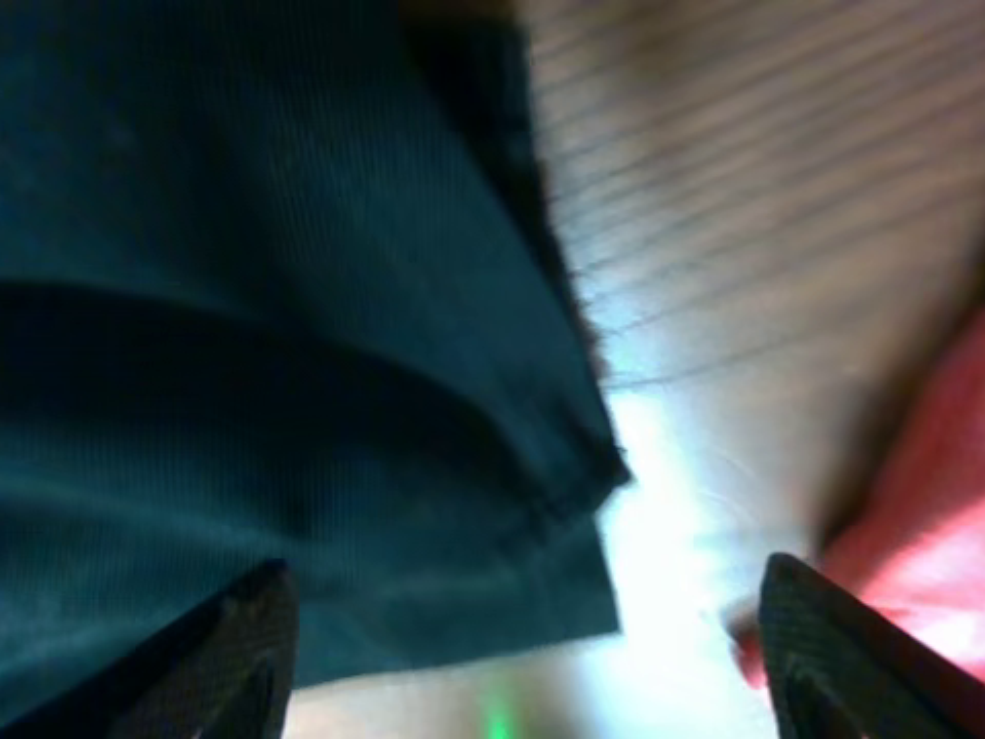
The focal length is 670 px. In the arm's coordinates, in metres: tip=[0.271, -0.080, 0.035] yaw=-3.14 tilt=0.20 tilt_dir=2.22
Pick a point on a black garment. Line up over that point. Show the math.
Black garment: pixel (230, 366)
Where the gripper would land: (494, 392)
Offset right in the image ~ -0.052 m
Offset up in the image ~ 0.009 m
Image right, in the arm's axes = (cos(yaw), sin(yaw)) = (cos(-3.14), sin(-3.14)) = (-1.000, -0.002)
Image up, in the arm's axes = (-sin(yaw), cos(yaw)) = (0.002, -1.000)
Move = offset right * image right + offset up * image up = -0.052 * (-1.000, -0.002) + 0.009 * (0.002, -1.000) = (0.052, -0.009) m
Goal = tip + move = (0.271, -0.080) + (0.052, -0.009) = (0.323, -0.089) m
Distance to move = sqrt(0.052**2 + (-0.009)**2) = 0.053 m
Lined up already (within 0.02 m)? 0.053 >= 0.02, so no
